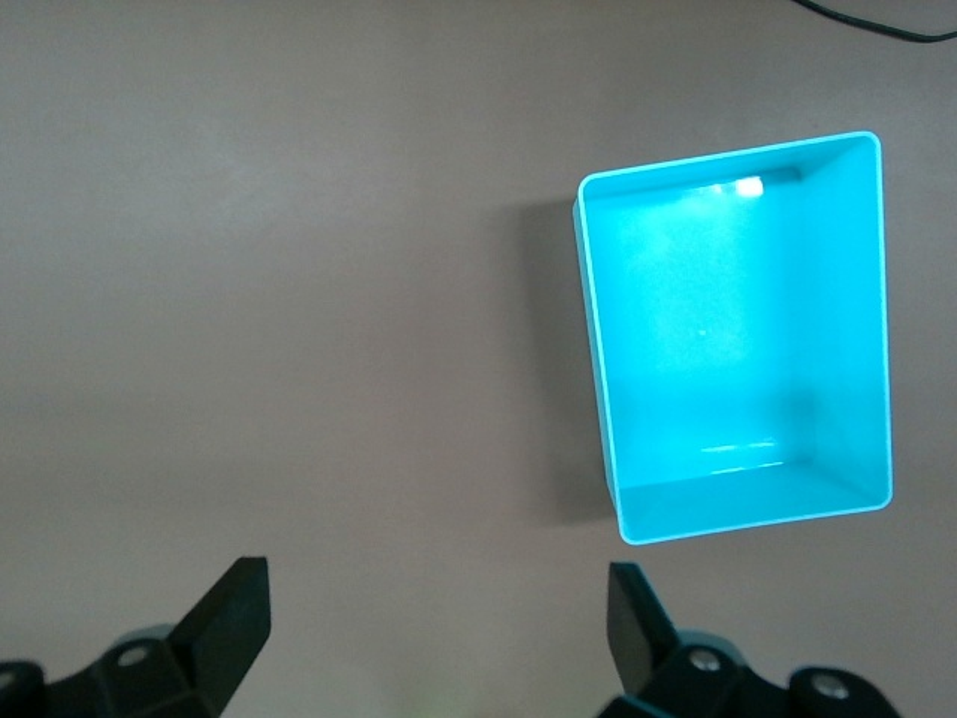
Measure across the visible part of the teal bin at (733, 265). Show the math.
True span ~ 24.7 cm
Edges: (593, 357), (885, 321)
Span in pixels = sqrt((885 - 593)**2 + (357 - 321)**2) = 294 px
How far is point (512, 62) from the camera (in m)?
0.540
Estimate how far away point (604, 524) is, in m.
0.615
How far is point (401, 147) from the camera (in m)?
0.553
